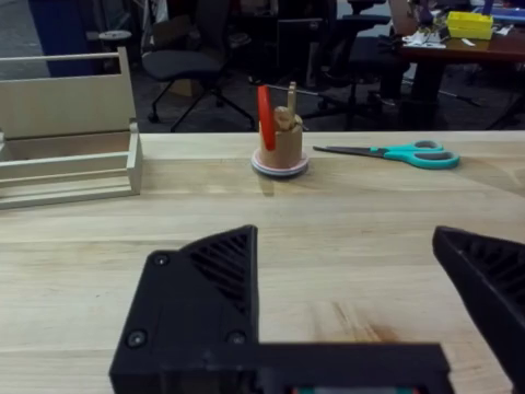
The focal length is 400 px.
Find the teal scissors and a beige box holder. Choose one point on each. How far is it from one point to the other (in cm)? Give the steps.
Teal scissors: pixel (423, 153), depth: about 58.4 cm
Beige box holder: pixel (55, 143), depth: about 56.3 cm
Offset across the image: about 52.9 cm
Depth offset = 58.4 - 56.3 = 2.1 cm
Total distance = sqrt(offset across the image^2 + depth offset^2) = sqrt(52.9^2 + 2.1^2) = 52.9 cm
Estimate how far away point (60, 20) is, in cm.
267.2
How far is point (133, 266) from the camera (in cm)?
41.1
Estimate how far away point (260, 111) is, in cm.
46.0
